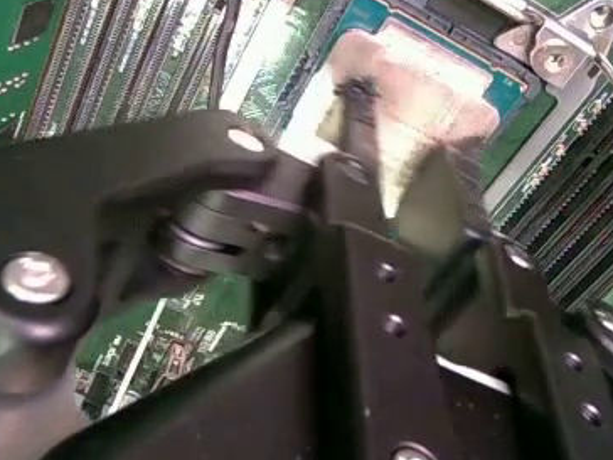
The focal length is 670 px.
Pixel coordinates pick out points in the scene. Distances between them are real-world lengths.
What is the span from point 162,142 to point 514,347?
0.196 feet

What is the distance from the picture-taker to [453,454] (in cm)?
6.8

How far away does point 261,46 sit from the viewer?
153 millimetres

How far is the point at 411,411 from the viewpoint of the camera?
2.74 inches

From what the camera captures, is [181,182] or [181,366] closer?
[181,182]

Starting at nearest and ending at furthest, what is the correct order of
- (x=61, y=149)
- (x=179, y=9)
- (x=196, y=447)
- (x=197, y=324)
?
(x=196, y=447), (x=61, y=149), (x=179, y=9), (x=197, y=324)

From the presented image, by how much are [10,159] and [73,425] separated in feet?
0.11

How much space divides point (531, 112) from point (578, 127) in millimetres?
12

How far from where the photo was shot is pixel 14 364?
0.07 m

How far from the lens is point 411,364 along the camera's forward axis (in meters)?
0.08

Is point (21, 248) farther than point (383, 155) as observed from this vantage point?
No

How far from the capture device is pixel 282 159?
0.373ft

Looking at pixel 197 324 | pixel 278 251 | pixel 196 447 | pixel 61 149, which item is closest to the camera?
pixel 196 447

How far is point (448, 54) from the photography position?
145 millimetres

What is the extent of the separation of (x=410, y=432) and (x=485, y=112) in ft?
0.33

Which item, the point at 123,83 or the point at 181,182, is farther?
the point at 123,83

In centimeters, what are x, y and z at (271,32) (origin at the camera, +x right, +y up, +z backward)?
(-0.8, 4.5, -15.1)

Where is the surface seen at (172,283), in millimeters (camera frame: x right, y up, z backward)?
(-21, -8, -106)

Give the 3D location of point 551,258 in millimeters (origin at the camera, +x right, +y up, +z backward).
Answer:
(68, -8, -182)

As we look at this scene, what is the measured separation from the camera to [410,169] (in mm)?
157

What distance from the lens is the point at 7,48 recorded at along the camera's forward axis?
13.6 cm

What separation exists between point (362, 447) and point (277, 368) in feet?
0.06

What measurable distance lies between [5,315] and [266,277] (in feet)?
0.17
